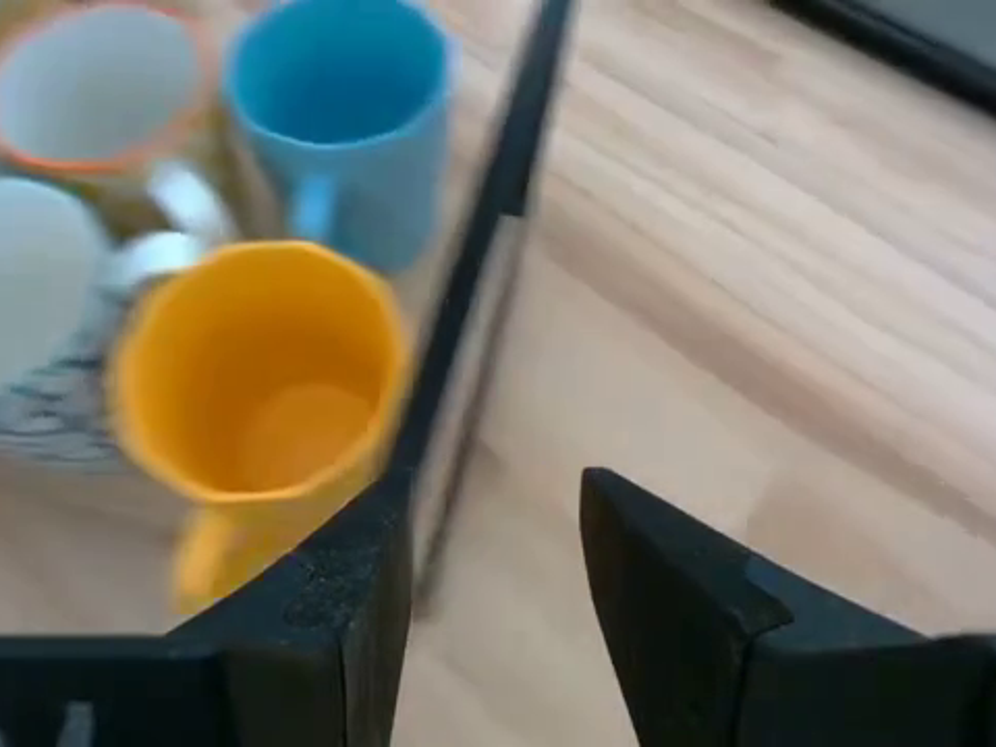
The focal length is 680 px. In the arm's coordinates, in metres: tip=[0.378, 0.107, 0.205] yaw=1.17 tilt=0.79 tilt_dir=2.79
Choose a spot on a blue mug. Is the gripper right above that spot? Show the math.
Blue mug: at (337, 73)
Going straight down, the gripper lands at: (497, 614)
Offset right in the image ≈ -0.069 m
Offset up in the image ≈ 0.236 m
Image right, in the arm's axes = (cos(yaw), sin(yaw)) = (cos(1.17), sin(1.17)) = (0.390, 0.921)
Image up, in the arm's axes = (-sin(yaw), cos(yaw)) = (-0.921, 0.390)
Move = offset right × image right + offset up × image up = -0.069 × (0.390, 0.921) + 0.236 × (-0.921, 0.390) = (-0.244, 0.028) m
Goal = tip + move = (0.378, 0.107) + (-0.244, 0.028) = (0.134, 0.135) m
Distance to move = √((-0.244)² + 0.028²) = 0.246 m
Lined up (within 0.02 m)? 0.246 ≥ 0.02, so no
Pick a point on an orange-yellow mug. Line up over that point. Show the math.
Orange-yellow mug: at (264, 349)
Going straight down, the gripper lands at: (497, 614)
Offset right in the image ≈ -0.090 m
Offset up in the image ≈ 0.093 m
Image right, in the arm's axes = (cos(yaw), sin(yaw)) = (cos(1.17), sin(1.17)) = (0.390, 0.921)
Image up, in the arm's axes = (-sin(yaw), cos(yaw)) = (-0.921, 0.390)
Move = offset right × image right + offset up × image up = -0.090 × (0.390, 0.921) + 0.093 × (-0.921, 0.390) = (-0.121, -0.047) m
Goal = tip + move = (0.378, 0.107) + (-0.121, -0.047) = (0.257, 0.060) m
Distance to move = √((-0.121)² + (-0.047)²) = 0.130 m
Lined up to begin with (within 0.02 m)? 0.130 ≥ 0.02, so no
